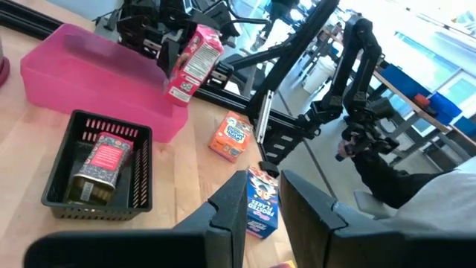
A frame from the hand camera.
Input: Lateral offset, tool tip to the can at x=94, y=179? Tell me briefly.
Output: About 176 millimetres to the left, I think.
Input: How far must the fingertips go to be at the basket at x=129, y=198? Tell me briefly.
Output: I estimate 298 millimetres.
Input: vertical offset of the can at x=94, y=179 from the tool axis in the gripper's own frame? Tell me briefly.
Output: Move 84 millimetres down.
